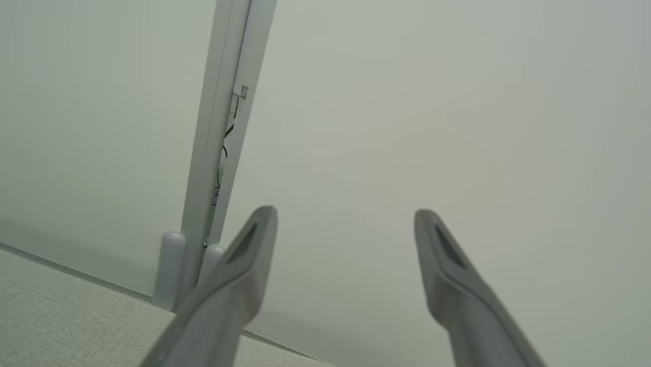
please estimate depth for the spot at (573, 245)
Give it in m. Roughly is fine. 0.46 metres
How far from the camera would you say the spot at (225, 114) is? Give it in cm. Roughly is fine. 49 centimetres
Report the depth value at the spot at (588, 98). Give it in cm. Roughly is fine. 39 centimetres
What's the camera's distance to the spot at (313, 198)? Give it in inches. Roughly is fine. 20 inches
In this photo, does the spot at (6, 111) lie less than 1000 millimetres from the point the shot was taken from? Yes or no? yes
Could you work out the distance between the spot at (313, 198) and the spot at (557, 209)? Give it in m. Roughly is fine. 0.34 metres
